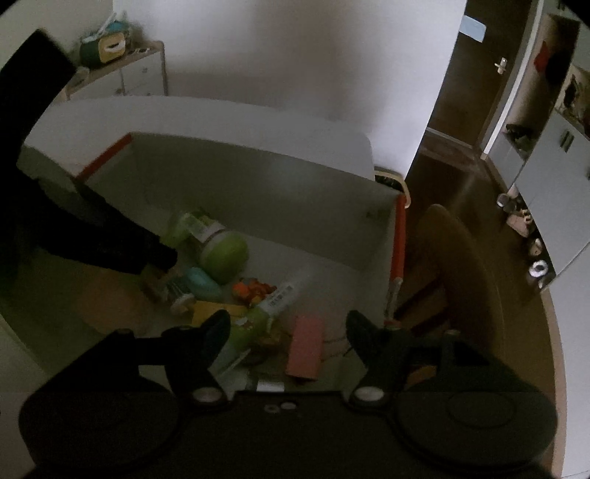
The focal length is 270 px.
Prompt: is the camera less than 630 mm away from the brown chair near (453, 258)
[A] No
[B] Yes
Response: B

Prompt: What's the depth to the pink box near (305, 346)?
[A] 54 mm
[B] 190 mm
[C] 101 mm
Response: B

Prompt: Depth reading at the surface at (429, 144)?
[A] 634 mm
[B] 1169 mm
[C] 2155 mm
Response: C

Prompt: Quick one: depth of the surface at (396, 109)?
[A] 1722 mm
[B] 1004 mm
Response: B

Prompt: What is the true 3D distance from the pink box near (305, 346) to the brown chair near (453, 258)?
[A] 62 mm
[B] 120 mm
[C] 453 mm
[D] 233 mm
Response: D

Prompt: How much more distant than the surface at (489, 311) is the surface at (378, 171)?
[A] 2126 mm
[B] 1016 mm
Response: B

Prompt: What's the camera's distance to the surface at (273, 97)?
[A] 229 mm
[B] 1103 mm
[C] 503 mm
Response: B

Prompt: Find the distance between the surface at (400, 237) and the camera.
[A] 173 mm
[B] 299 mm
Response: A

